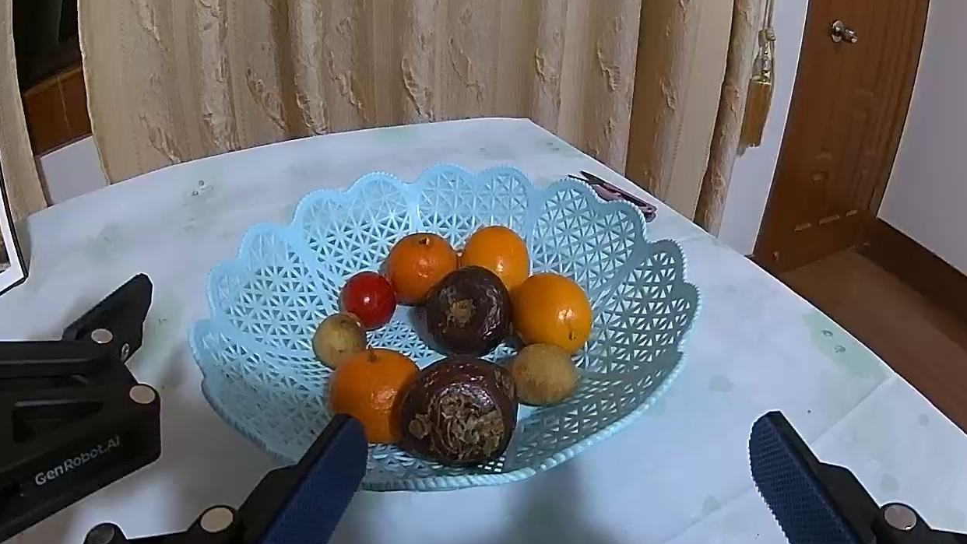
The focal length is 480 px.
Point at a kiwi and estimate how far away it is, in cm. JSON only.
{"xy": [543, 373], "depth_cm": 19.0}
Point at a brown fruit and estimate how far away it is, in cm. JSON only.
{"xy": [457, 412], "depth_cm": 14.8}
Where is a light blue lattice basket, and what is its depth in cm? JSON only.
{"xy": [267, 380], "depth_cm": 16.8}
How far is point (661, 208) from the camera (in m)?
0.38
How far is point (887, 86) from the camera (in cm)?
147.0
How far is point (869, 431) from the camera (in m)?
0.19
